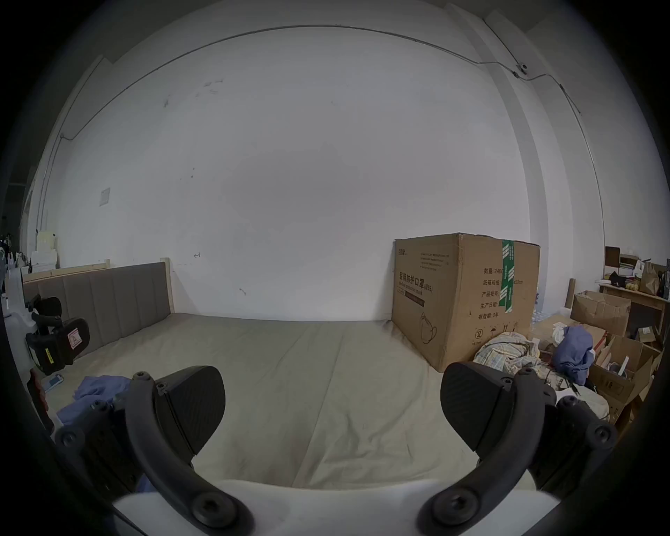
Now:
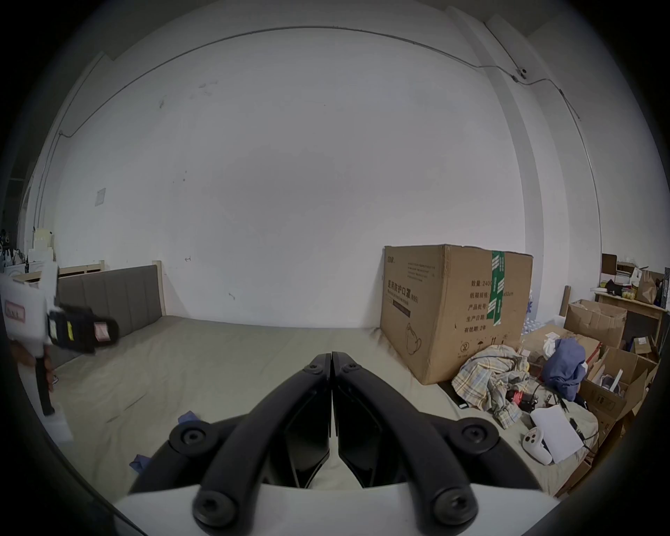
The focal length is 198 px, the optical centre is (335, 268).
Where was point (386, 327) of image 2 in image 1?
[398, 318]
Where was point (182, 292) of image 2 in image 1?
[191, 289]
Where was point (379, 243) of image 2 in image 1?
[389, 237]
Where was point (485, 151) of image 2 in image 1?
[490, 145]
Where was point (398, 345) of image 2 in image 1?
[412, 336]
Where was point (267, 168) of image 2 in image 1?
[277, 163]
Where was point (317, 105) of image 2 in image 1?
[324, 102]
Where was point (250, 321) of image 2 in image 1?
[262, 316]
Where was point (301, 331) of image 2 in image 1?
[314, 325]
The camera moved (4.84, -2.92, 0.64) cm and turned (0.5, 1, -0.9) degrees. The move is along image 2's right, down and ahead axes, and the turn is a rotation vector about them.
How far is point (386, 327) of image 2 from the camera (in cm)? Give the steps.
In image 1: (398, 318)
Lens distortion: small
With the camera's turn undone = (398, 318) rotated by (-0.5, -1, 0.9) degrees = (394, 321)
Shift in x = 394 - 386 = 8 px, too small to triangulate
Depth ~ 107.4 cm
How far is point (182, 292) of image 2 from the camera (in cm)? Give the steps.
In image 1: (191, 289)
Lens distortion: too large to triangulate
Depth ~ 108.7 cm
